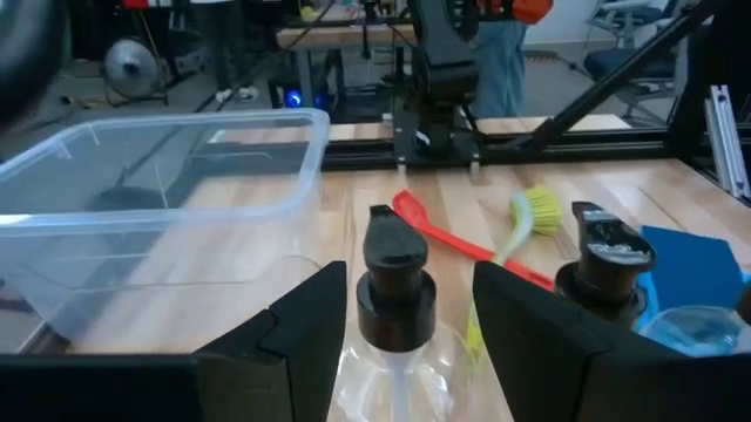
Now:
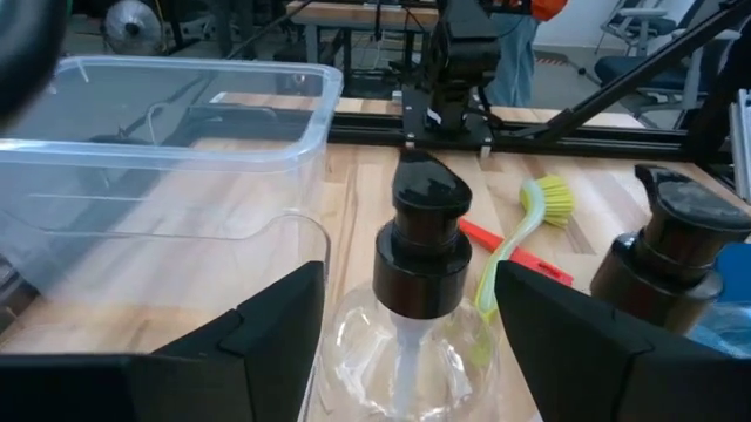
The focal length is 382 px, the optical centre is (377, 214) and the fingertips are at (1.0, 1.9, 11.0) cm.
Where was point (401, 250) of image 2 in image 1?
[378, 298]
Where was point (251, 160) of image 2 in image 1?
[249, 213]
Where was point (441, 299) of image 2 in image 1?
[417, 335]
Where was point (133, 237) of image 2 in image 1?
[147, 288]
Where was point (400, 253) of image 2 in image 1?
[377, 301]
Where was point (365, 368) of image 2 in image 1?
[364, 398]
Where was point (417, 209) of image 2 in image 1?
[383, 268]
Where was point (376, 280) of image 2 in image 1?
[362, 323]
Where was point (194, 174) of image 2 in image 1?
[198, 226]
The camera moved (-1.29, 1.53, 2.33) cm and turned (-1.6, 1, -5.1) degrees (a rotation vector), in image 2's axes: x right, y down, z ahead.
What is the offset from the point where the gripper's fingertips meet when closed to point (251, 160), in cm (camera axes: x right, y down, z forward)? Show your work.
In image 1: (249, 213)
Lens distortion: small
Without the rotation = (249, 213) rotated by (1.6, -1, 5.1) degrees = (243, 191)
Parallax in y = 191 - 160 = 31 px
Pixels from centre = 191 - 214 = -23 px
Depth = (focal length · move down - pixels from centre · move ahead) / parallax = (382 · 1.53 - (-23) · 2.33) / 31 = (584.46 - (-53.59)) / 31 = 638.05 / 31 = 20.6 cm
Right of the camera = (x - centre x) · depth / focal length = (251 - 377) · 20.6 / 382 = -6.8 cm
Down from the camera = (y - centre y) · depth / focal length = (160 - 214) · 20.6 / 382 = -2.9 cm
From the fingertips = (right, down, depth) - fingertips = (-6.8, -2.9, 20.6) - (1.0, 1.9, 11.0) = (-7.8, -4.8, 9.6) cm
Would closing now pinch that exact spot? no
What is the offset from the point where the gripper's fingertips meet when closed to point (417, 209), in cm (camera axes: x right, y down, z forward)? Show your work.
In image 1: (383, 268)
Lens distortion: small
Without the rotation = (383, 268) rotated by (1.6, -1, 5.1) degrees = (372, 257)
Parallax in y = 257 - 209 = 48 px
Pixels from centre = 257 - 214 = 43 px
Depth = (focal length · move down - pixels from centre · move ahead) / parallax = (382 · 1.53 - 43 · 2.33) / 48 = (584.46 - 100.19) / 48 = 484.27 / 48 = 10.1 cm
Right of the camera = (x - centre x) · depth / focal length = (417 - 377) · 10.1 / 382 = 1.1 cm
Down from the camera = (y - centre y) · depth / focal length = (209 - 214) · 10.1 / 382 = -0.1 cm
From the fingertips = (right, down, depth) - fingertips = (1.1, -0.1, 10.1) - (1.0, 1.9, 11.0) = (0.1, -2.0, -0.9) cm
Would closing now pinch that exact spot? no
